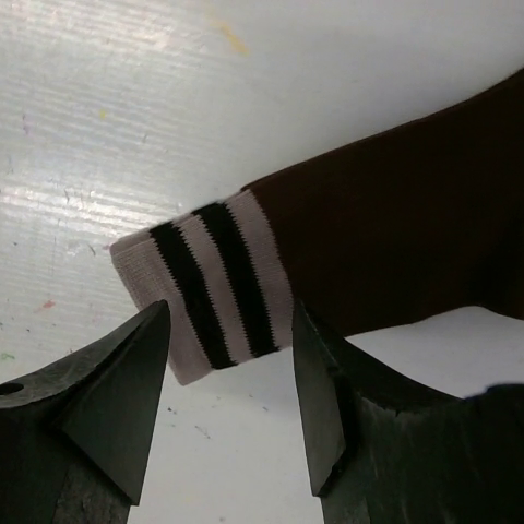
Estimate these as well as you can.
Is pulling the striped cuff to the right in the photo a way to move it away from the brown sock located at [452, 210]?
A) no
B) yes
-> A) no
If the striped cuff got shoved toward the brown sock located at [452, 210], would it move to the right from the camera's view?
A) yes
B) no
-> A) yes
